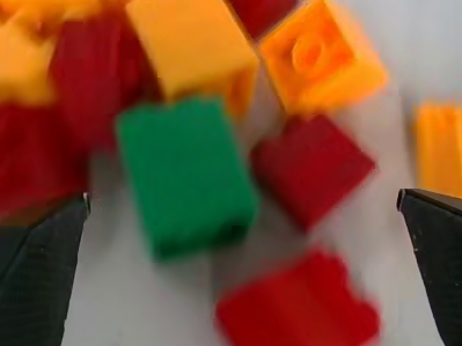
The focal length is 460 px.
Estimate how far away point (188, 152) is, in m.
0.126
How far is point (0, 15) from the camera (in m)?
0.147
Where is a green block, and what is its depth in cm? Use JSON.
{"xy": [189, 176], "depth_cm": 12.3}
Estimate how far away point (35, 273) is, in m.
0.073
